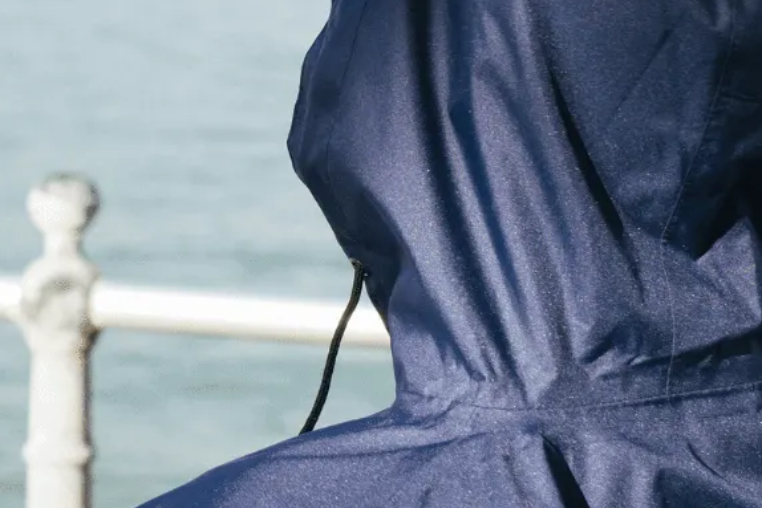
Distance between the white railing post near (60, 365) and the raincoat hood near (616, 48) please
Give it in m.
Answer: 1.97
ok so the raincoat hood and the black drawstring cord, which one is further away from the camera in this shot
Answer: black drawstring cord
Seen from the camera, which is farther off, the spot at (331, 84) or the white railing post near (60, 365)?
Answer: white railing post near (60, 365)
How far away from the viewer does the spot at (349, 89) sit? Give it in m.
Answer: 1.67
What distance is there between the black drawstring cord near (333, 349) and the spot at (349, 89)? Give it in m.
Answer: 0.31
Checking: how far is the spot at (394, 192) from my camera right now? Give it in m.
Answer: 1.67
Estimate depth: the spot at (643, 170). Give it in m.
Answer: 1.67
